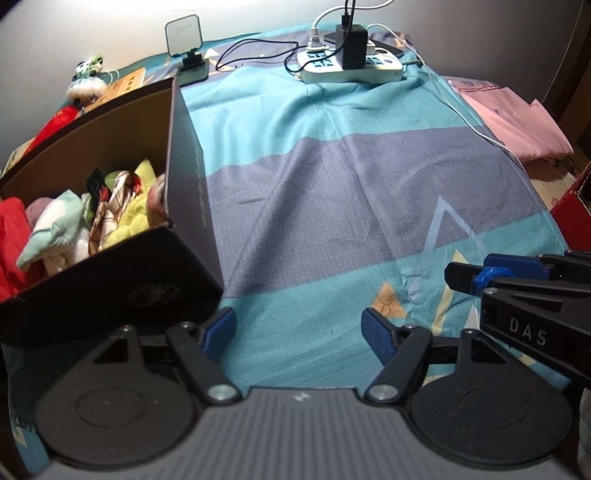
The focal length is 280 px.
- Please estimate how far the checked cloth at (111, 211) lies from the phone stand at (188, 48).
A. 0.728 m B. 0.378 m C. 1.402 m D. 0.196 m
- B
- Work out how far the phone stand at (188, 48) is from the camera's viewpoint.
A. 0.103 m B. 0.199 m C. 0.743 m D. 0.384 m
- D
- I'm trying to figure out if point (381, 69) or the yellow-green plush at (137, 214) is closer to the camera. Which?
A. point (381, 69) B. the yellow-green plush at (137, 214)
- B
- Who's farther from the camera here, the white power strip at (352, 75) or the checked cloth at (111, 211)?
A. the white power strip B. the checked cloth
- A
